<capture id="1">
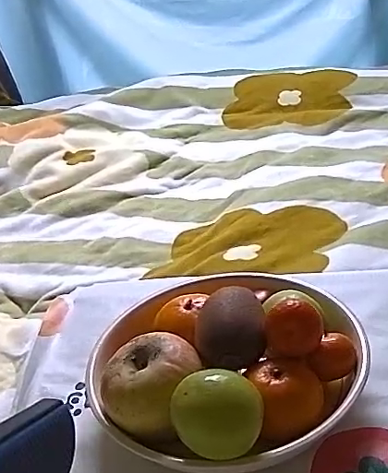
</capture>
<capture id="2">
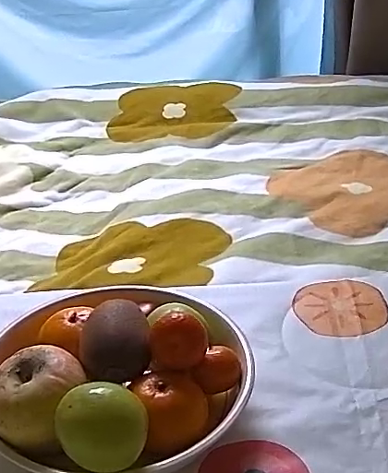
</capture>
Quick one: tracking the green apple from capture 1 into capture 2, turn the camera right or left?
left

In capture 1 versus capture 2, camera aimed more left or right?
left

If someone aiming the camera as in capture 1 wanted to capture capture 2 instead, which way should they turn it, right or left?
right

